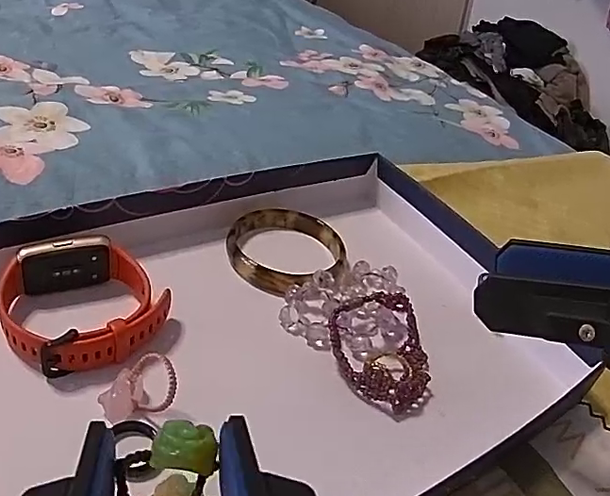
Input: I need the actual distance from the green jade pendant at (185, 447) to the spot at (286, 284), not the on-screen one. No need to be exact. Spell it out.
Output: one hundred fifty-nine millimetres
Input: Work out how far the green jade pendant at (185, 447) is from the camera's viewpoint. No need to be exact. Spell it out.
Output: one hundred seventeen millimetres
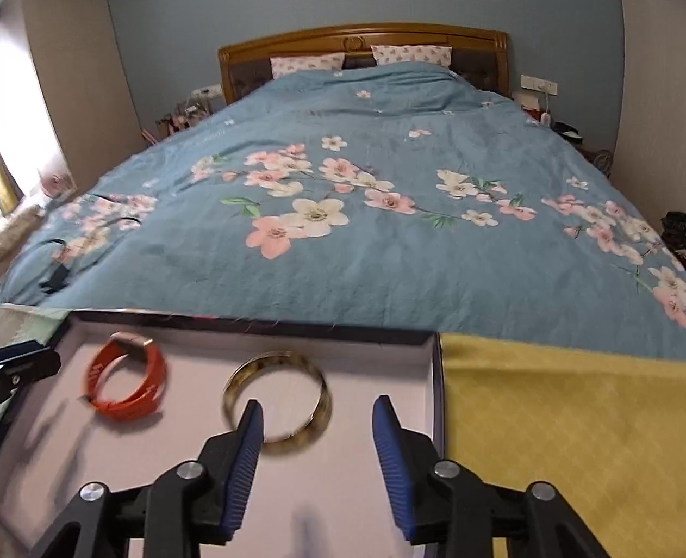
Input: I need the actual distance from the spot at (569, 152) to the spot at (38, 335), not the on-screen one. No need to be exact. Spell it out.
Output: one thousand two hundred thirty-eight millimetres
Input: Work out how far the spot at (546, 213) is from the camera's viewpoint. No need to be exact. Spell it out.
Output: five hundred nineteen millimetres
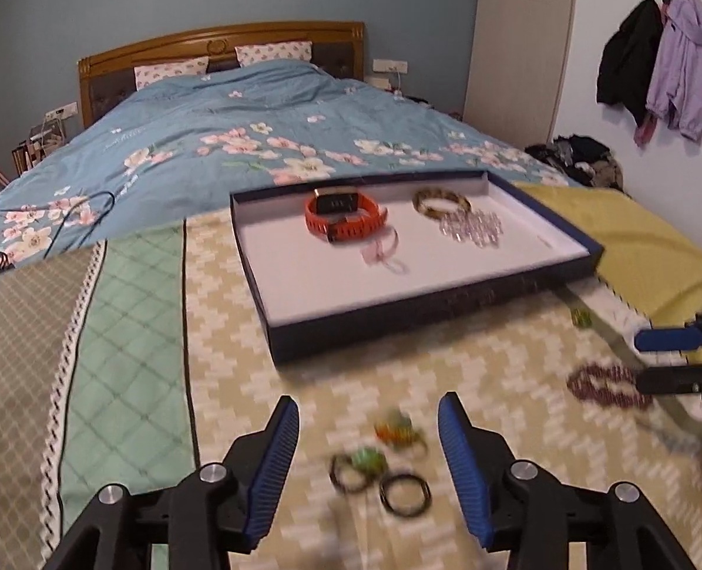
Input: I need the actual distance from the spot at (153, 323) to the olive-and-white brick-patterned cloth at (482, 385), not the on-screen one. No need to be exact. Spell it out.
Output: two hundred eleven millimetres
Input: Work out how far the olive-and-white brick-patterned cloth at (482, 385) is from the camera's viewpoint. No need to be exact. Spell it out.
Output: one hundred ninety millimetres
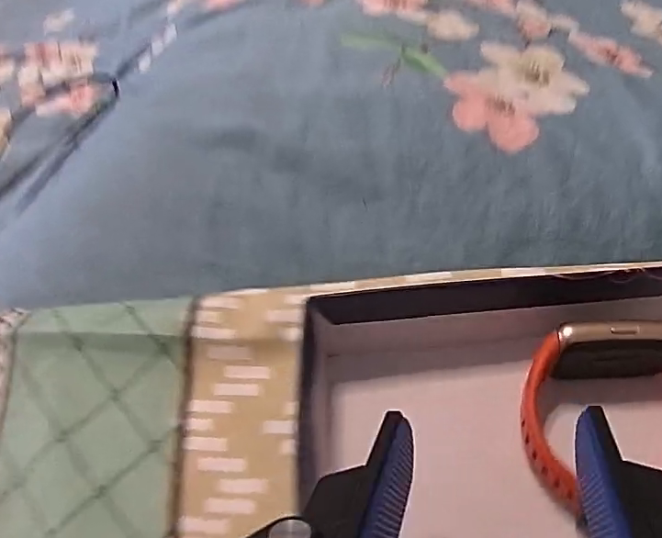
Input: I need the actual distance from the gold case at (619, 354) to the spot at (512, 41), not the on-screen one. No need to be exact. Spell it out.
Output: three hundred seventy-eight millimetres
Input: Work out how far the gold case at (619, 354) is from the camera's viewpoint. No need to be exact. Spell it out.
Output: one hundred fifty-one millimetres
